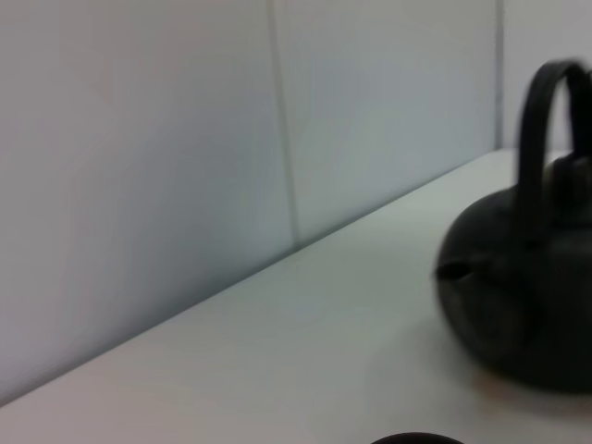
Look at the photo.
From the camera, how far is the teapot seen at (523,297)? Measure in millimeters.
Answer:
246 mm.
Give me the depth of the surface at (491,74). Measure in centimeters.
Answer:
74.9 cm.
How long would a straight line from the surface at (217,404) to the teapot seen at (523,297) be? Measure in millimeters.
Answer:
168 mm.
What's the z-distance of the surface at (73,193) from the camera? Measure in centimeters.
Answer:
36.0 cm.
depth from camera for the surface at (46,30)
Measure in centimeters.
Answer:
33.4 cm.
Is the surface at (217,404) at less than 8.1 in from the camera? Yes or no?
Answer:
No.
